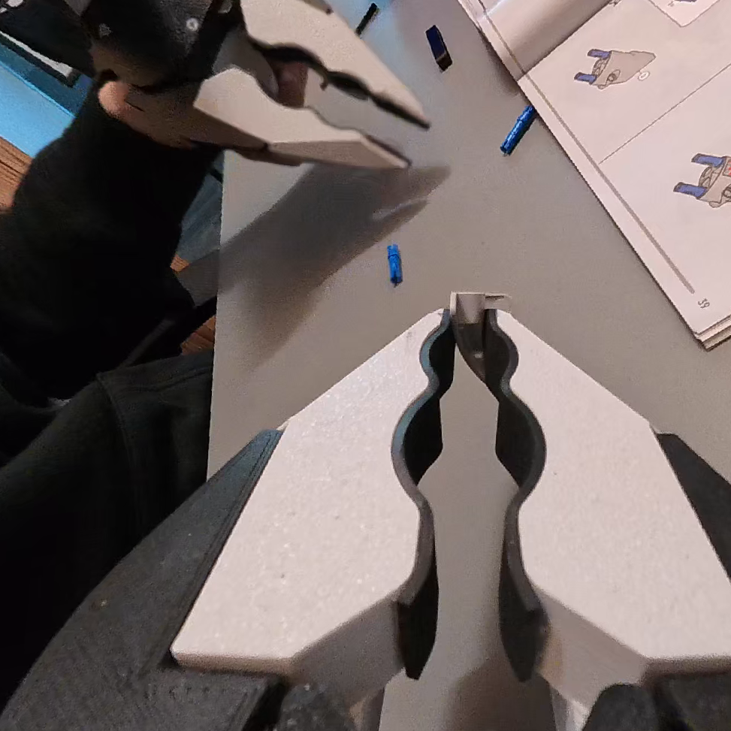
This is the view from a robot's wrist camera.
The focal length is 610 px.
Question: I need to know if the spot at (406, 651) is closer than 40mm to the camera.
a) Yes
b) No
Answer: b

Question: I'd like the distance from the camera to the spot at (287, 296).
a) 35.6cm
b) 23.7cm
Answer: a

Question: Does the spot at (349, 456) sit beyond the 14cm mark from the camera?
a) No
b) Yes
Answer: a

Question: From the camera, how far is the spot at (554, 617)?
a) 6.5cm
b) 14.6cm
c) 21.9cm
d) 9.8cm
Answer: a

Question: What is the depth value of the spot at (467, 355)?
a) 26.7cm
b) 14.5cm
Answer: b

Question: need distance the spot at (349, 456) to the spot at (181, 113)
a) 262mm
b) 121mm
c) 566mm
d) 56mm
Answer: a

